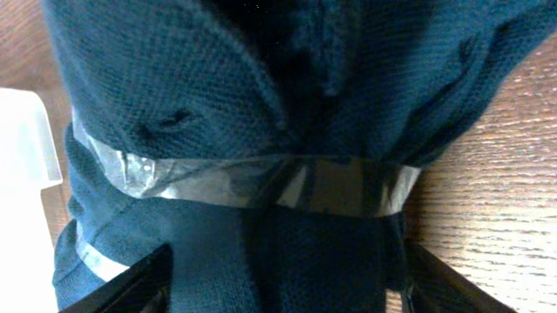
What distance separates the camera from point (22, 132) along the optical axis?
0.191 metres

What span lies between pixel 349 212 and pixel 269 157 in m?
0.027

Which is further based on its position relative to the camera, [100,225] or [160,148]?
[100,225]

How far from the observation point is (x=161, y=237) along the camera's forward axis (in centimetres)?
8.5

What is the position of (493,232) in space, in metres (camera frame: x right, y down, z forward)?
(0.069, 0.024, 0.088)

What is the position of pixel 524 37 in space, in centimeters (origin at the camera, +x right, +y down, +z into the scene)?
(6.5, -3.1, 7.4)

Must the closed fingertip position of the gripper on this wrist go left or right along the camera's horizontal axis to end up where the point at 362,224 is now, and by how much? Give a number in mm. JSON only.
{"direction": "right", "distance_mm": 24}

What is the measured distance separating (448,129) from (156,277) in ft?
0.313

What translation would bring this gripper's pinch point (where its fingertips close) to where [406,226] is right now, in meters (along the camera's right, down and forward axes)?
(0.047, -0.010, 0.005)

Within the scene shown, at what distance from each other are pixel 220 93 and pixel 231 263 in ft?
0.145

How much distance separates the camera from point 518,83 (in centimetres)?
8.0

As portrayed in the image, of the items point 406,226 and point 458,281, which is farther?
point 406,226

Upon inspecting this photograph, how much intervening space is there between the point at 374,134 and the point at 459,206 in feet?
0.138

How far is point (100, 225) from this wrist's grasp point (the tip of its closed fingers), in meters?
0.063

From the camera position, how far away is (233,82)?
0.070 metres

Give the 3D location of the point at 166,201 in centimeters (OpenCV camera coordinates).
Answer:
(-3.2, 1.4, 8.4)

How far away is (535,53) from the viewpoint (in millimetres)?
77

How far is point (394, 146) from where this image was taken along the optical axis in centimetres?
8.1

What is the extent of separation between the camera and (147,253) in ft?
0.295

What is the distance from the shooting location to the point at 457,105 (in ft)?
0.265

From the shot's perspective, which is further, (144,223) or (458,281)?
(144,223)

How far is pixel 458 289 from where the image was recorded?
0.063m

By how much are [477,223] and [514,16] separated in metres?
0.060

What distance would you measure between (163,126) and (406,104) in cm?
6.6

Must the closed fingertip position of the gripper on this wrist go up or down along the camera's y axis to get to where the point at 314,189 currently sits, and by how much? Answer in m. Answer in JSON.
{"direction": "up", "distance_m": 0.026}
